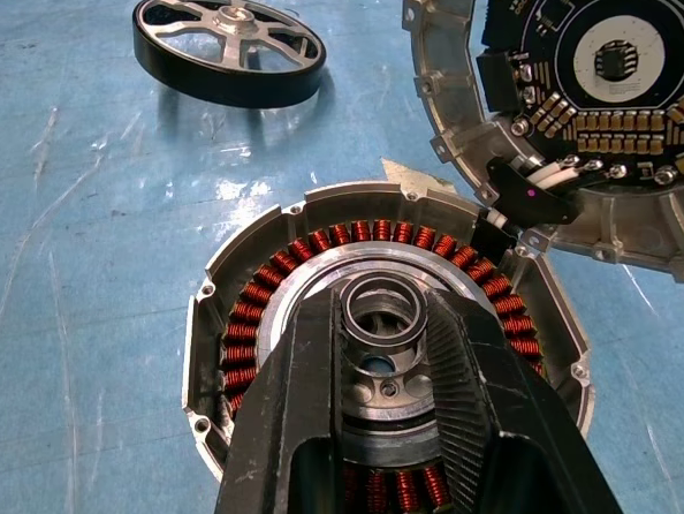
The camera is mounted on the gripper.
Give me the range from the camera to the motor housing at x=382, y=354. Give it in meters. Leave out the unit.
0.099
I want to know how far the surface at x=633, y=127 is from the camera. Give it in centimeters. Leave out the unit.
9.2
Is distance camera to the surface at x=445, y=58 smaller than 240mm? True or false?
True.
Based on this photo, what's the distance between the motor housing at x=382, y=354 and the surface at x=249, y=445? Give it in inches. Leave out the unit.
1.8
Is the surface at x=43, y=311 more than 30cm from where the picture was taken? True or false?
False.
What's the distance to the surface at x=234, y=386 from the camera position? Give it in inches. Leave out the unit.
4.1
